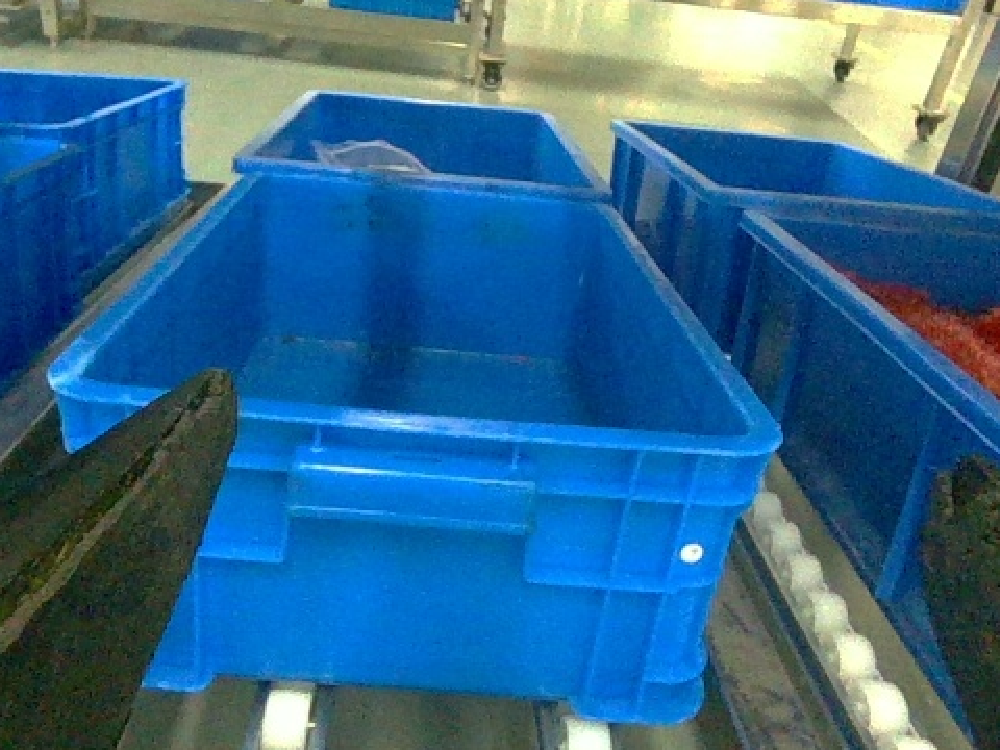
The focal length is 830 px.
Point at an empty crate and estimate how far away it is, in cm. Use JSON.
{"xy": [432, 373], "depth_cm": 75.1}
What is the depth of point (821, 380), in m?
0.611
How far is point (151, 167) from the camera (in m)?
1.014
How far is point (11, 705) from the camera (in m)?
0.064
